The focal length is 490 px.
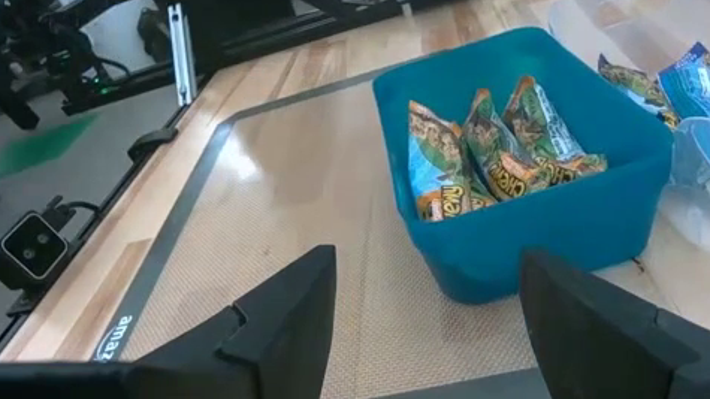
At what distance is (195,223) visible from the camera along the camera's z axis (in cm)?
41.5

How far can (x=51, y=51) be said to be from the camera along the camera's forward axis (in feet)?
2.466

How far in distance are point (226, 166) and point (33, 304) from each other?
191mm

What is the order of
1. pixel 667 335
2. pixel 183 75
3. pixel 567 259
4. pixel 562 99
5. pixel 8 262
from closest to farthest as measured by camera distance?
pixel 667 335 → pixel 567 259 → pixel 562 99 → pixel 8 262 → pixel 183 75

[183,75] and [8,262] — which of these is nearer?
[8,262]

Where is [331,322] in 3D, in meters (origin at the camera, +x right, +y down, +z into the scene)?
(-0.005, 0.025, 0.099)

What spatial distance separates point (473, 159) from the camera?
0.316 m

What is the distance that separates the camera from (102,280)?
0.394 m

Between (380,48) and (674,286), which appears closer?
(674,286)

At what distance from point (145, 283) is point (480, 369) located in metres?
0.260

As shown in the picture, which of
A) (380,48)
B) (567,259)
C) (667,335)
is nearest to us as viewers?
(667,335)

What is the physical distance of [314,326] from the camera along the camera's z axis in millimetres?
86

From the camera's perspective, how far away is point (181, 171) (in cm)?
51.3

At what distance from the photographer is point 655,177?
0.197 m

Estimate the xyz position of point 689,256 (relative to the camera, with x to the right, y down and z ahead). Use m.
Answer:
(0.161, 0.027, 0.224)

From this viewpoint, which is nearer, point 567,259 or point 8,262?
point 567,259

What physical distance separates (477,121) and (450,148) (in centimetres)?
5.8

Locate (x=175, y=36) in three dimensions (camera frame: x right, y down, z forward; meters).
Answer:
(-0.259, -0.236, 0.708)

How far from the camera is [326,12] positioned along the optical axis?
2.318 feet

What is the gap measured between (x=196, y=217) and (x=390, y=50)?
1.022 feet

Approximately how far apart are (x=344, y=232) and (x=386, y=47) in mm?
339

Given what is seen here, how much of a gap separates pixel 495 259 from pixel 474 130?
0.129 m

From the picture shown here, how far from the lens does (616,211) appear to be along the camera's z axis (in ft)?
0.684
